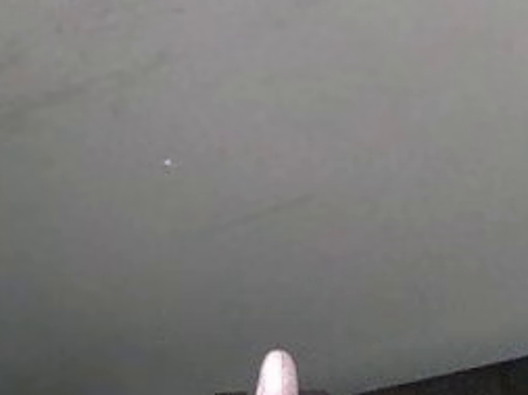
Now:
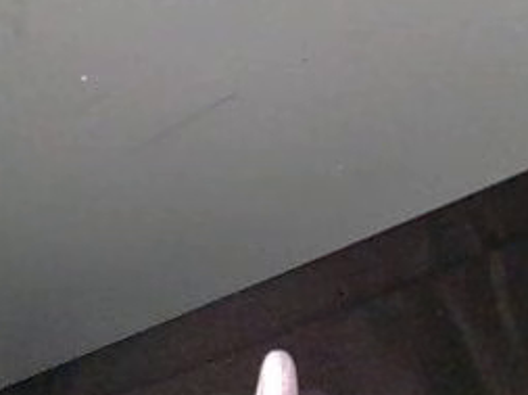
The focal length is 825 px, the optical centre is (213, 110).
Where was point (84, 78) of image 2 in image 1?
[168, 163]
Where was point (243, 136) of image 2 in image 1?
[309, 238]
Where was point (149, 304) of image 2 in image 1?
[190, 382]
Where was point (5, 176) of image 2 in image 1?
[76, 241]
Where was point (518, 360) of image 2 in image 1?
out of view
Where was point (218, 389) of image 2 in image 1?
out of view
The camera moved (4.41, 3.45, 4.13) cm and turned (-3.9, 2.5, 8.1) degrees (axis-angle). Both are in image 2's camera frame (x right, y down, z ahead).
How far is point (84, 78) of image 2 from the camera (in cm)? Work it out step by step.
Same point in image 1: (168, 163)
Lens distortion: small
With the camera's turn undone = (168, 163) rotated by (3.9, -2.5, -8.1) degrees = (136, 115)
Parallax in x = 136 - 84 = 52 px
Pixels from centre = 136 - 213 = -77 px
Depth = (focal length * move right - pixels from centre * move ahead) / parallax = (825 * 4.41 - (-77) * 4.13) / 52 = (3638.25 - (-318.01)) / 52 = 3956.26 / 52 = 76.1 cm
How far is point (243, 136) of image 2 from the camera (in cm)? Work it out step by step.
Same point in image 1: (309, 238)
Lens distortion: small
With the camera's turn undone = (309, 238) rotated by (3.9, -2.5, -8.1) degrees = (285, 169)
Parallax in x = 285 - 243 = 42 px
Pixels from centre = 285 - 213 = 72 px
Depth = (focal length * move right - pixels from centre * move ahead) / parallax = (825 * 4.41 - 72 * 4.13) / 42 = (3638.25 - 297.36) / 42 = 3340.89 / 42 = 79.5 cm
